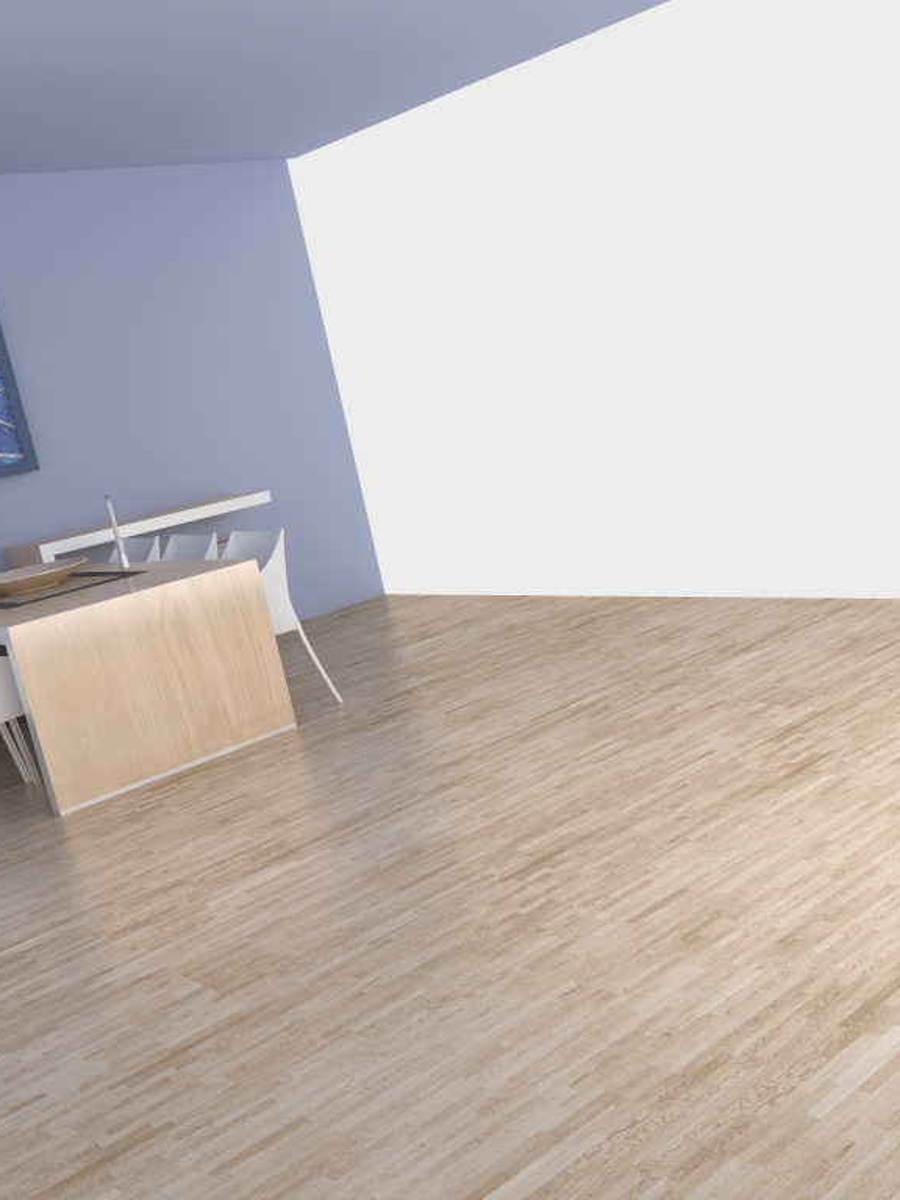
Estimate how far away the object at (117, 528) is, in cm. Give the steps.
Opposite edges: (108, 493), (125, 571)
Actual size: about 35.5 cm
Size in pixels = sqrt((125 - 108)^2 + (571 - 493)^2) = 80 px
Focal length: about 1390 px
Distance from the camera = focal length * actual size / size in pixels = 1390 * 35.5 / 80 = 616.8 cm
